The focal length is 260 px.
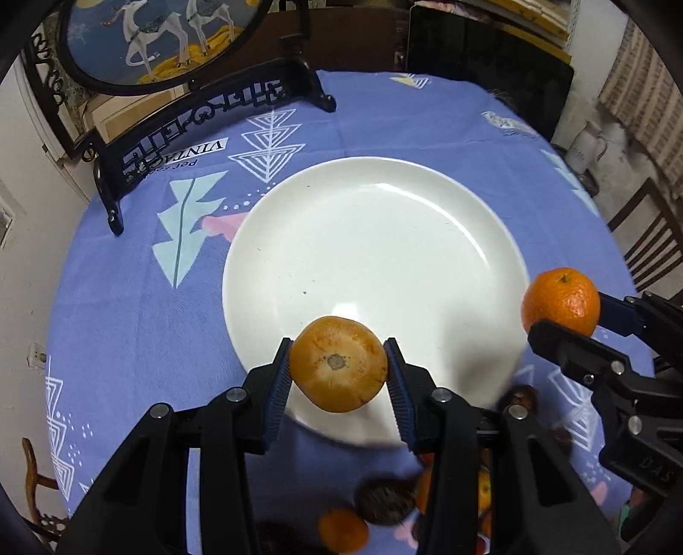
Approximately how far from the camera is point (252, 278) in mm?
203

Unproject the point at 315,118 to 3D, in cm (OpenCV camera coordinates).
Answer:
(-3.6, -25.6, 35.5)

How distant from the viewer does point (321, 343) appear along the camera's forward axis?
0.101 meters

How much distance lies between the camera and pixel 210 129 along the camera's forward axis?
331 millimetres

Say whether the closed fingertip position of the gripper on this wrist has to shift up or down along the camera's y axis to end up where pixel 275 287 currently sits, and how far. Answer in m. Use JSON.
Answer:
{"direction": "up", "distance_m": 0.029}

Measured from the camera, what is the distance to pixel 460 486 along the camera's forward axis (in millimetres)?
41

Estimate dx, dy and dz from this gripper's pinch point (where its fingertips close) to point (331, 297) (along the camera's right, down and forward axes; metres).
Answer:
(-0.005, -0.021, 0.080)

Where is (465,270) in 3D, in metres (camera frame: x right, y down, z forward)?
(0.117, -0.009, 0.221)

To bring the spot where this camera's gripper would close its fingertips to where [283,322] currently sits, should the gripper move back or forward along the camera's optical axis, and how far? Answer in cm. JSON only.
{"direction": "forward", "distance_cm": 6.7}

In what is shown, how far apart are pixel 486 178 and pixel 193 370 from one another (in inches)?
15.55

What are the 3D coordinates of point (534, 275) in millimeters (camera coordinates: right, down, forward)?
(213, -6, 226)

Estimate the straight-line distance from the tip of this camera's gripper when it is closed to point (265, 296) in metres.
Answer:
0.095

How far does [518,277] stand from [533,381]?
0.323 ft

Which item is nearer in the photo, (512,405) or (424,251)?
(512,405)

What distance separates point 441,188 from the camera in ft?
0.795

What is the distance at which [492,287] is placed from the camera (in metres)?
0.209

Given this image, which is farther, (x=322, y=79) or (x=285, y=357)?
(x=322, y=79)

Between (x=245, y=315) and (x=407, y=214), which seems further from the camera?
(x=407, y=214)

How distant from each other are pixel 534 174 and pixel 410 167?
241mm

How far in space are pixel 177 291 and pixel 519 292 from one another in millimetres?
314

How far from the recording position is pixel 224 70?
0.270 meters

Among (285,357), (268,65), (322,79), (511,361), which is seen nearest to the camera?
(285,357)

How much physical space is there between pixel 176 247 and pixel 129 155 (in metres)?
0.193

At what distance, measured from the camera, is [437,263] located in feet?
0.738

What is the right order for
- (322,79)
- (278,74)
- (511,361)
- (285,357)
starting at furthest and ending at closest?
1. (322,79)
2. (278,74)
3. (511,361)
4. (285,357)

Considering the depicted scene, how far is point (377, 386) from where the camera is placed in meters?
0.100

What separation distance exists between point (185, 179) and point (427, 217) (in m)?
0.305
